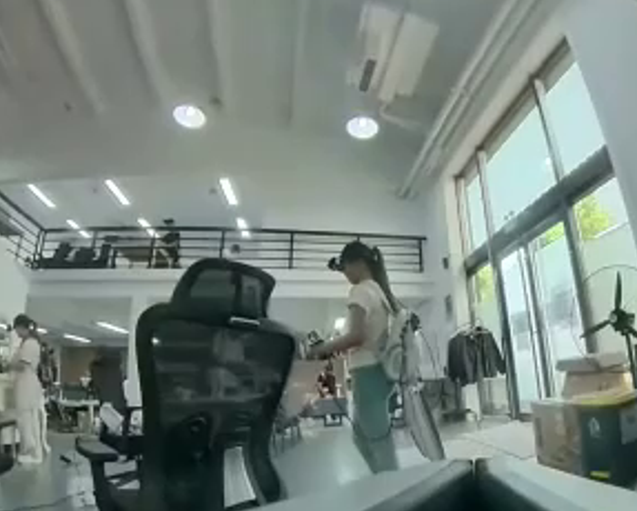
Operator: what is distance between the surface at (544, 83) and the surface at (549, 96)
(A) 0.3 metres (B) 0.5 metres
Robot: A
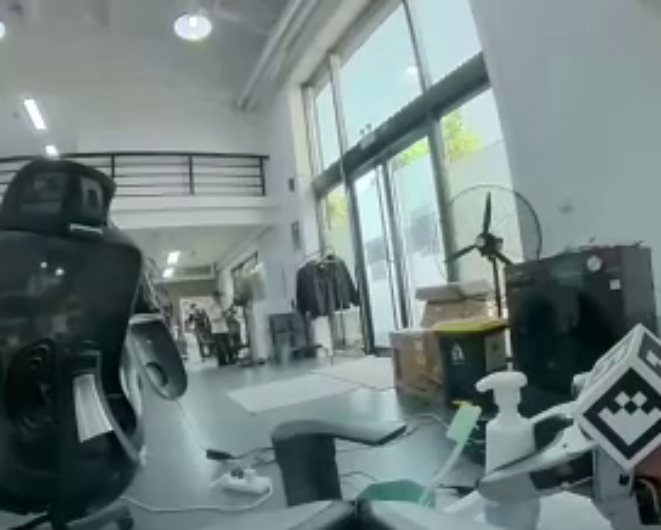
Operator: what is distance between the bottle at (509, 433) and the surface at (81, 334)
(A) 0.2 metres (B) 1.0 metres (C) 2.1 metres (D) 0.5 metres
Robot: B
